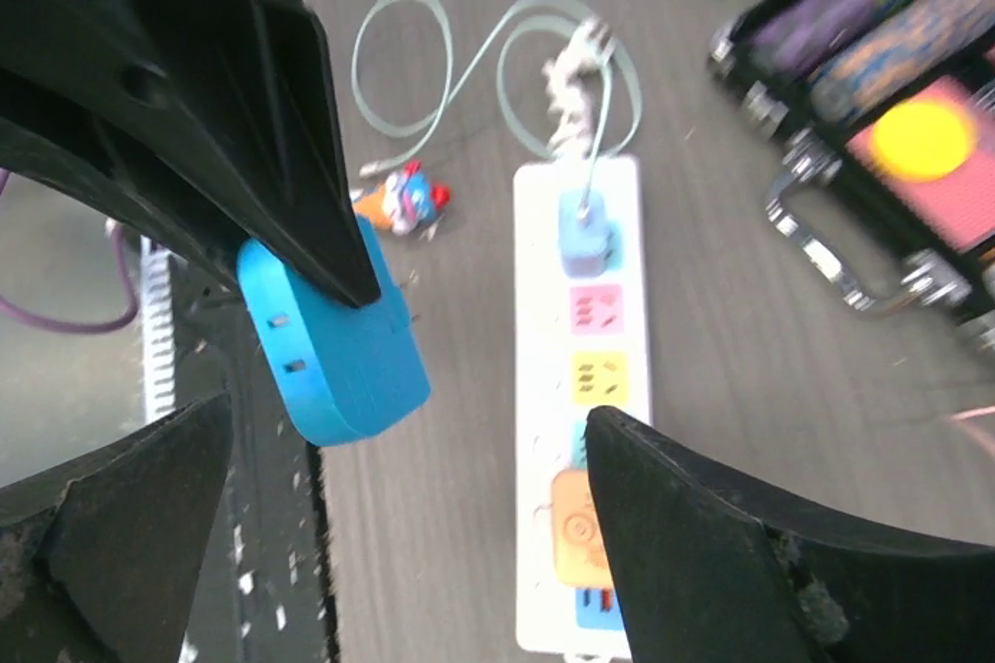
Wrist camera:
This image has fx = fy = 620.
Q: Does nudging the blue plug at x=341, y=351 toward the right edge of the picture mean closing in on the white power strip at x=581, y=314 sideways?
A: yes
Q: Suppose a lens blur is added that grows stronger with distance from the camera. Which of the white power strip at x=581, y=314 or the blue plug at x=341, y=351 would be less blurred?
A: the blue plug
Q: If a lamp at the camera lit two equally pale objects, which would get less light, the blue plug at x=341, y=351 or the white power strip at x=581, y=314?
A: the white power strip
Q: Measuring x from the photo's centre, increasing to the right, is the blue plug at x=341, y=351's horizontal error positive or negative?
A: negative
